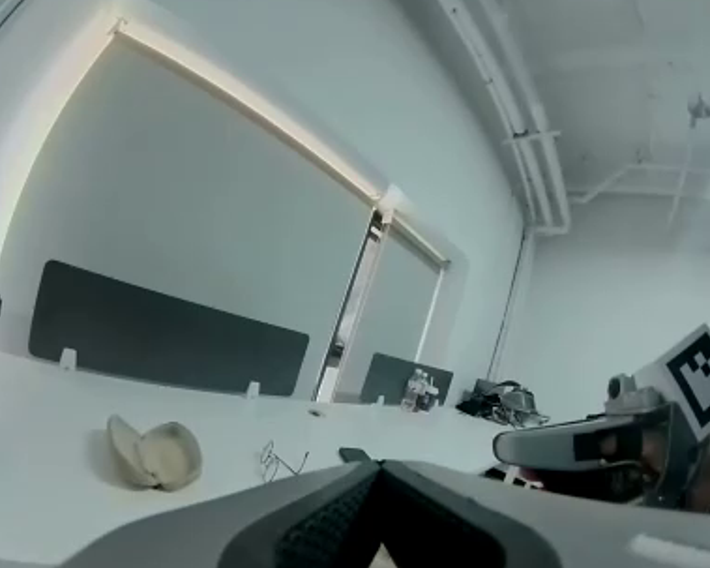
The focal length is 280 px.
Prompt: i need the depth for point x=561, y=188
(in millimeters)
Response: Roughly 2223 mm from the viewpoint.

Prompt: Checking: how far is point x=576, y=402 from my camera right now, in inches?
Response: Looks like 78.6 in.

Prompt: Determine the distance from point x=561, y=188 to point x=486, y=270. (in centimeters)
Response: Close to 116.4 cm.

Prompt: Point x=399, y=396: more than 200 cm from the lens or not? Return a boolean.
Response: False

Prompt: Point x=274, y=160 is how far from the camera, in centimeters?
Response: It's about 108.3 cm away.

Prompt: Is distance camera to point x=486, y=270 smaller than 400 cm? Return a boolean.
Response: True

